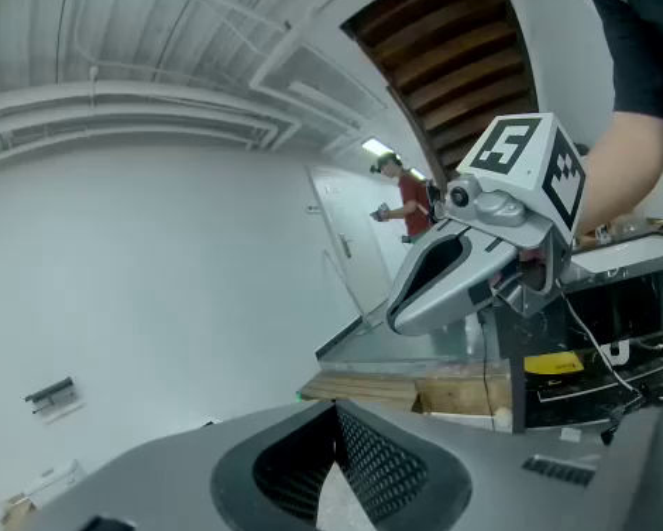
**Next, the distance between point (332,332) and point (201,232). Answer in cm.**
~155 cm

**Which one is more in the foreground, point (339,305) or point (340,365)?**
Should be point (340,365).

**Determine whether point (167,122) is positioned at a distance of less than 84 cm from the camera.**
No

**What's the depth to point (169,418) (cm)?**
Roughly 93 cm.

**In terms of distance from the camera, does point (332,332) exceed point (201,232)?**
Yes

